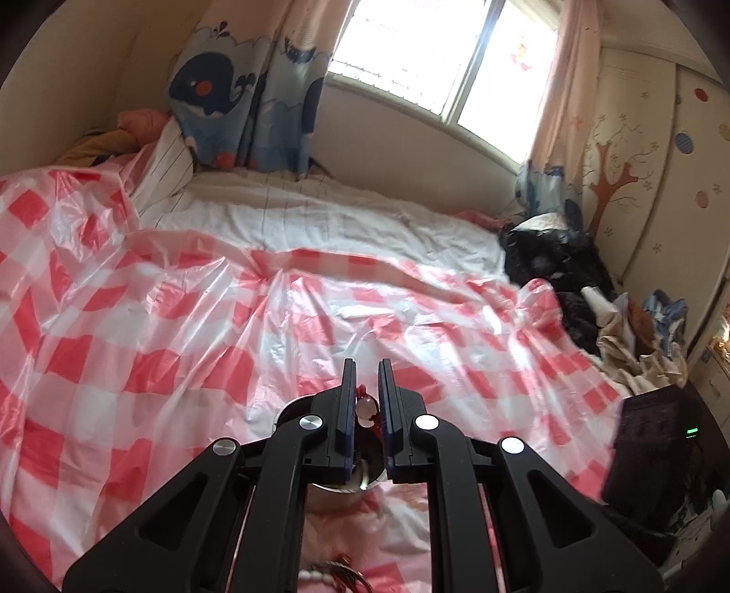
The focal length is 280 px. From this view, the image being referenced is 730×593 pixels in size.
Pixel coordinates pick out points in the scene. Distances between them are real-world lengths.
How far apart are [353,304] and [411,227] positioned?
51.3 cm

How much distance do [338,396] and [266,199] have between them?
2.336 ft

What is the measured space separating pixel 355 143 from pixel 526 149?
0.874 m

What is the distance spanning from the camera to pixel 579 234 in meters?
0.748

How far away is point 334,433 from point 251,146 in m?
0.921

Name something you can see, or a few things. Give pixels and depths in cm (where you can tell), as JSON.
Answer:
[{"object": "red string bracelet", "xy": [365, 410]}, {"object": "tin", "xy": [291, 410], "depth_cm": 21.4}]

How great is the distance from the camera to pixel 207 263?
0.374 metres

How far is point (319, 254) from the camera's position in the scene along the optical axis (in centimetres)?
52.5

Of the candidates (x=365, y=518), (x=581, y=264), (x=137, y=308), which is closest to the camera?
(x=365, y=518)

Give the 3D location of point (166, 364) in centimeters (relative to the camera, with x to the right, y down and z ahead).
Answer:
(-18.8, 6.4, 21.7)

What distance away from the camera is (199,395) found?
0.201m

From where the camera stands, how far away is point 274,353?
12.03 inches

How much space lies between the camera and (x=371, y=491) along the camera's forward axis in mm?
210

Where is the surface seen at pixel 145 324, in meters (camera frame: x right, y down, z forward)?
(-0.237, 0.029, 0.240)

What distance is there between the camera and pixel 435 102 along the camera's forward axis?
1.115m

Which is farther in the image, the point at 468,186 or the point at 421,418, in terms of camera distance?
the point at 468,186

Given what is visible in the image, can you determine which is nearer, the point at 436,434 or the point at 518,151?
the point at 436,434

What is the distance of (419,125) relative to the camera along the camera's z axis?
999 mm
